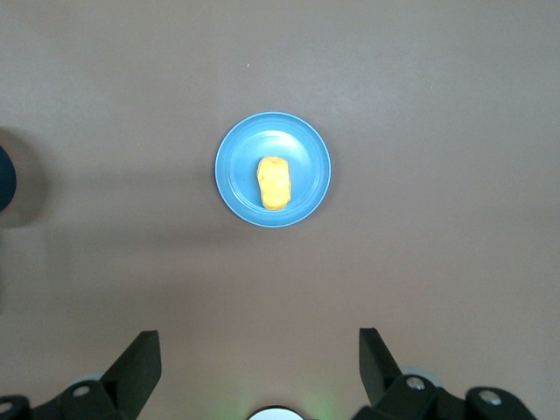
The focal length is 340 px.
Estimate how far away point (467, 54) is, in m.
0.560
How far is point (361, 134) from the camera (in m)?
0.587
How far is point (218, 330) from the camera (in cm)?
66.9
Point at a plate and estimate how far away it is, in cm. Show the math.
Position in the image: (241, 170)
Edges: (215, 169), (330, 169)
Apparent span = 330 - 215 = 115 px
True span ≈ 19.5 cm
Depth = focal length × true span / apparent span = 340 × 19.5 / 115 = 57.7 cm
